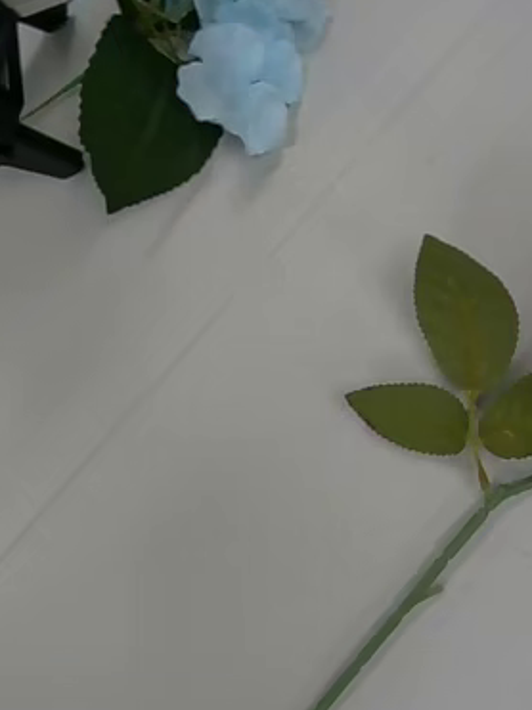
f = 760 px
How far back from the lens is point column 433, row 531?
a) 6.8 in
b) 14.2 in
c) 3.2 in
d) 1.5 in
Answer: b)
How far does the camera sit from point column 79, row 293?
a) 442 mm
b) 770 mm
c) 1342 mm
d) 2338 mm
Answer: a)
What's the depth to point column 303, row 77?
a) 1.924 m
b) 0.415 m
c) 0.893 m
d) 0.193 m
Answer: b)
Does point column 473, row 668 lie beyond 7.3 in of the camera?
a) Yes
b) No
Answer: a)
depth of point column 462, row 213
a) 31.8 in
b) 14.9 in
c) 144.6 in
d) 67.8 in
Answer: b)
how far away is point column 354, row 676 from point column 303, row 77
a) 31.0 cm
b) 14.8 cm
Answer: a)
